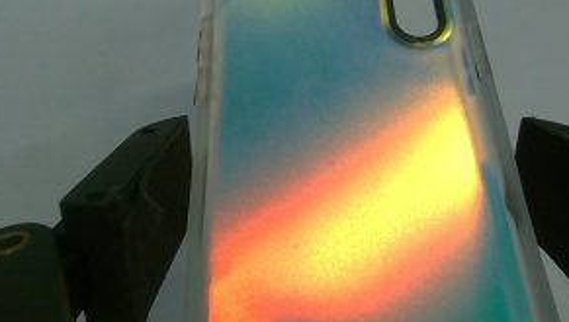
Operator: How far apart are pixel (x=419, y=239) and pixel (x=88, y=215) in real space, point to point, in inches? Roughly is fine.
Robot: 2 inches
Operator: What's the as-the-crow-flies distance from pixel (x=261, y=258) to pixel (x=266, y=12)?
[A] 2 inches
[B] 8 inches
[C] 4 inches
[D] 1 inch
Robot: A
Operator: depth of pixel (x=480, y=182)
[A] 5 inches
[B] 9 inches
[C] 3 inches
[D] 2 inches
Robot: C
Operator: Pixel (x=155, y=49): less than 8.6 inches from camera?
[A] Yes
[B] No
Robot: A
